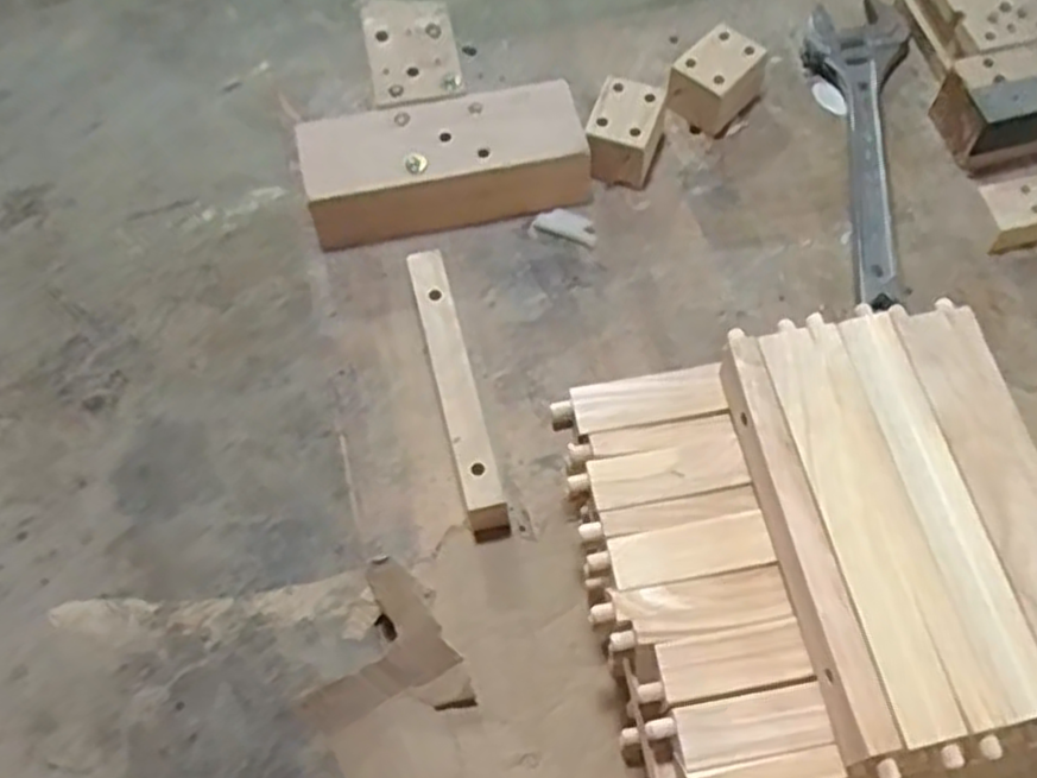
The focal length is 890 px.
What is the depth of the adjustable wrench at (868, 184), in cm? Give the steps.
Edge pixels: (866, 0), (866, 304)
Real size across the view ≈ 27.8 cm
Size in pixels = 304 − 0 = 304 px
Depth = focal length × real size / size in pixels = 890 × 27.8 / 304 = 81.4 cm
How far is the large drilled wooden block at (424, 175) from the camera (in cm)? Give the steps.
Edge pixels: (304, 188), (586, 140)
Real size across the view ≈ 24.1 cm
Size in pixels = √((586 − 304)² + (188 − 140)²) = 286 px
Depth = focal length × real size / size in pixels = 890 × 24.1 / 286 = 75.0 cm
